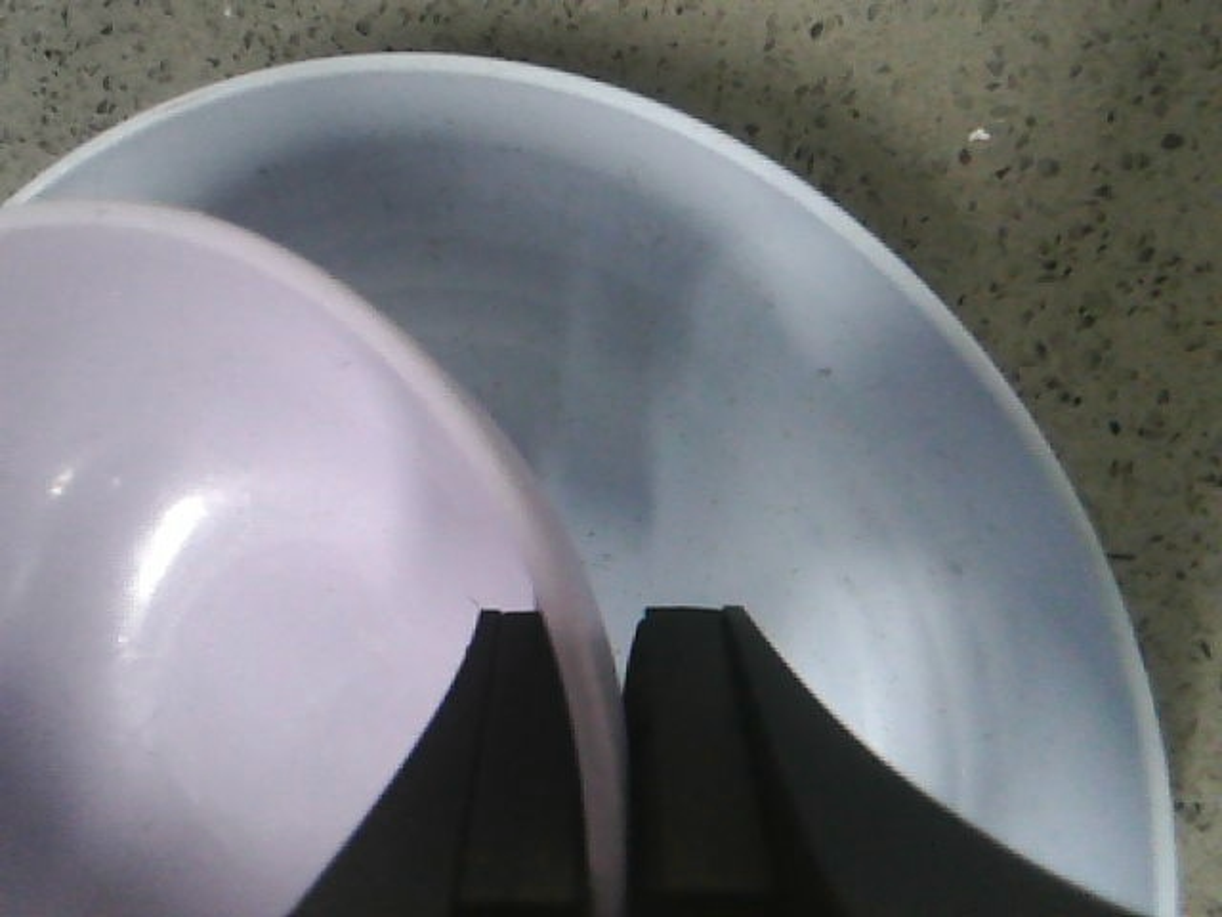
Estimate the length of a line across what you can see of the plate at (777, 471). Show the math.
True span ≈ 15.9 cm
Edges: (259, 73), (1165, 770)
Span in pixels = √((1165 − 259)² + (770 − 73)²) = 1143 px
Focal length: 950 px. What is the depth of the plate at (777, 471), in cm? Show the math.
Distance = focal length × true span ÷ span in pixels = 950 × 15.9 ÷ 1143 = 13.2 cm
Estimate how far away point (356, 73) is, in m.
0.147
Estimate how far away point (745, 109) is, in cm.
16.3
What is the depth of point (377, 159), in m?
0.157
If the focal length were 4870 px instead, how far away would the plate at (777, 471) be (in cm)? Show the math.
Distance = focal length × true span ÷ span in pixels = 4870 × 15.9 ÷ 1143 = 67.7 cm
